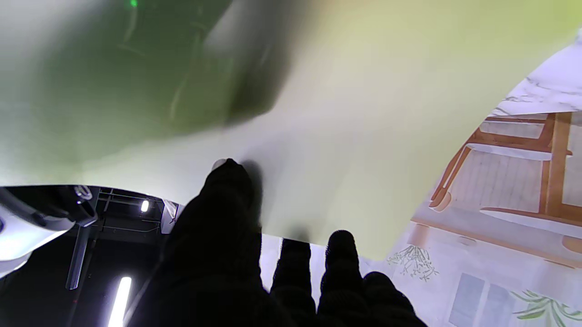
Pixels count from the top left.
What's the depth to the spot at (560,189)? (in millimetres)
Roughly 404 mm from the viewpoint.

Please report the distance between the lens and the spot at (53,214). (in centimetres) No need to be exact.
Approximately 10 cm.

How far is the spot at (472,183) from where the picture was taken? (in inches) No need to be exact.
Roughly 19 in from the viewpoint.

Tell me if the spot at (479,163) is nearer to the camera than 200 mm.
No.

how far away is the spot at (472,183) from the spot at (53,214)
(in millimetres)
Close to 612 mm.

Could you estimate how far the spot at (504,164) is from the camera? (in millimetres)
It's 463 mm away.

